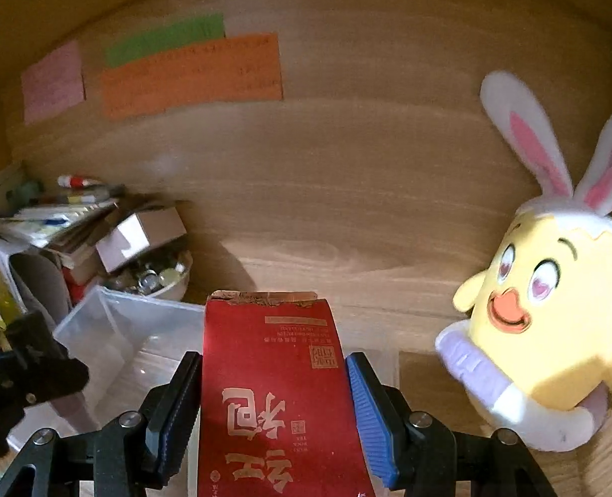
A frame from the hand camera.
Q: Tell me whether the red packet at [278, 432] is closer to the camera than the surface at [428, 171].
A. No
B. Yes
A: B
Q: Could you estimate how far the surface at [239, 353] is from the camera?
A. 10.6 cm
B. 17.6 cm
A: A
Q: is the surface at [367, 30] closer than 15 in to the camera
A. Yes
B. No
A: A
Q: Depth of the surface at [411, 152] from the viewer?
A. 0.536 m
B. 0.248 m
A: B
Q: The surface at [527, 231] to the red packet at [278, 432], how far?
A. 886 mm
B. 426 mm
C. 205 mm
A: C
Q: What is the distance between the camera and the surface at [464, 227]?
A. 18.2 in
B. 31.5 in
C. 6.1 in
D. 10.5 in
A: D
